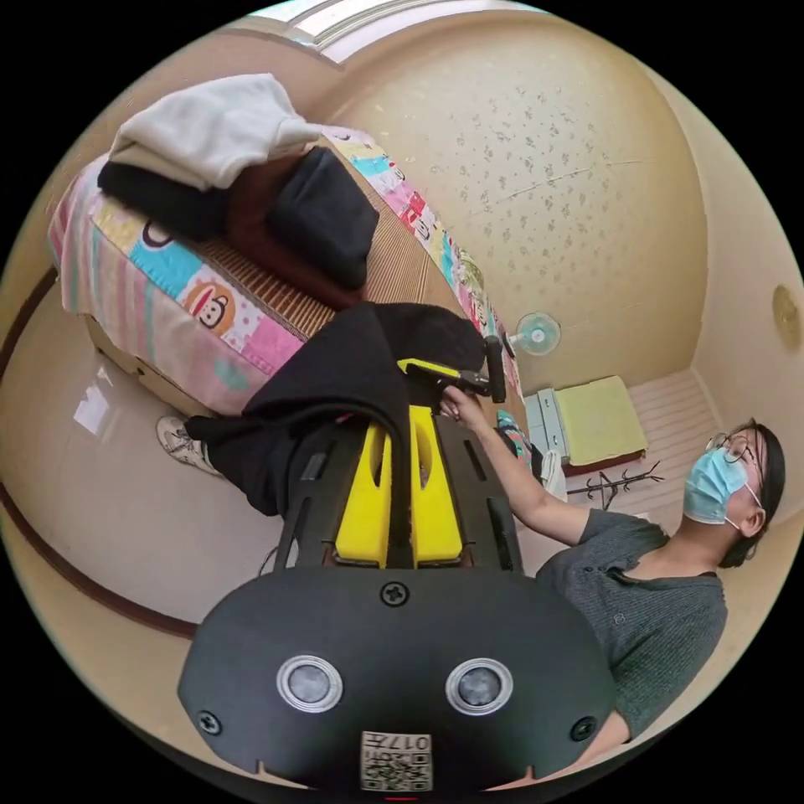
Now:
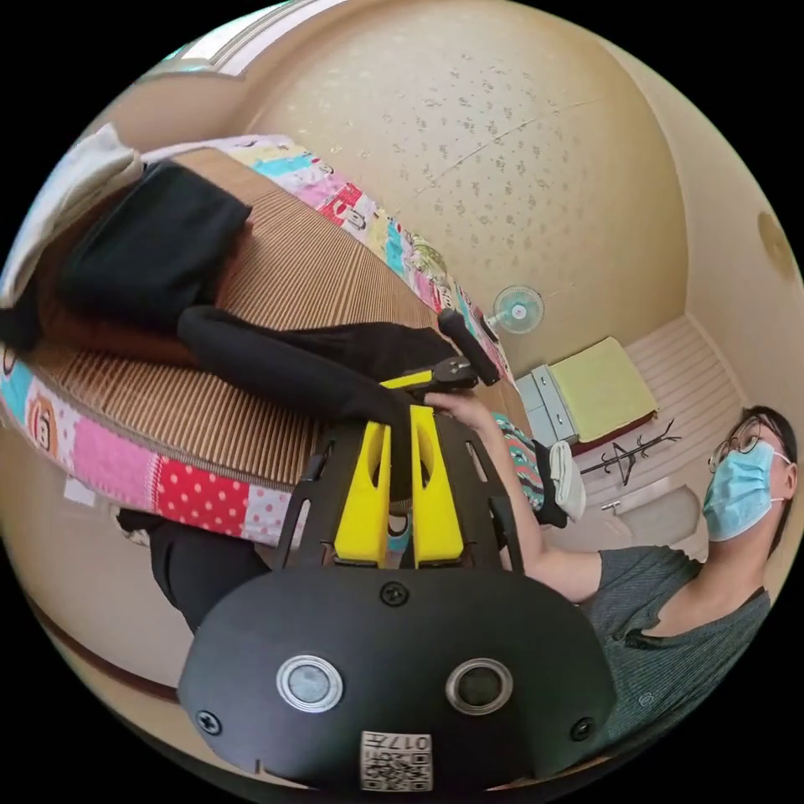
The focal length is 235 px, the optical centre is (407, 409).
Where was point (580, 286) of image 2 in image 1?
[597, 324]
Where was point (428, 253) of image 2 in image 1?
[471, 269]
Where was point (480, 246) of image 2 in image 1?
[515, 272]
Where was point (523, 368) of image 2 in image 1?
[531, 388]
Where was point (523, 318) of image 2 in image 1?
[540, 342]
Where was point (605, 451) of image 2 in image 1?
[591, 478]
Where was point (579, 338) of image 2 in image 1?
[587, 371]
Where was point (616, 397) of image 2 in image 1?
[610, 430]
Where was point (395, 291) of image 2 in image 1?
[447, 298]
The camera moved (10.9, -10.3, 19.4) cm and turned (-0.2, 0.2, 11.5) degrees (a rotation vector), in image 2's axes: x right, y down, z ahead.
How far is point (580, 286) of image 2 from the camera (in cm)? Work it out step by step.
Match in image 1: (597, 324)
Lens distortion: too large to triangulate
Estimated depth ≈ 155.5 cm
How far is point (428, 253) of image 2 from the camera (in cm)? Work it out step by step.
Match in image 1: (471, 269)
Lens distortion: too large to triangulate
Estimated depth ≈ 120.0 cm
